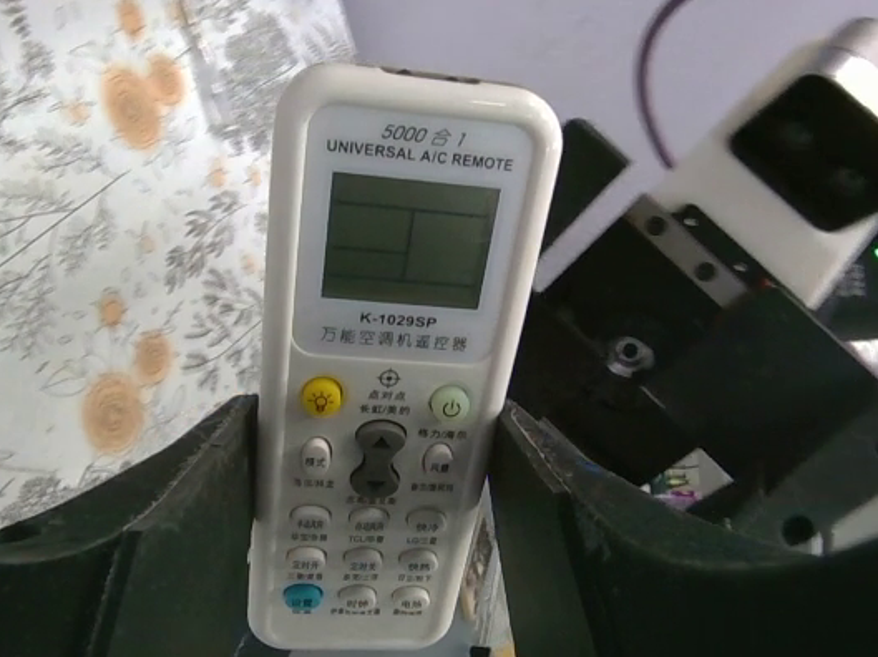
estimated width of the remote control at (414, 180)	5 cm
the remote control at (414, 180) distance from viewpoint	11 cm
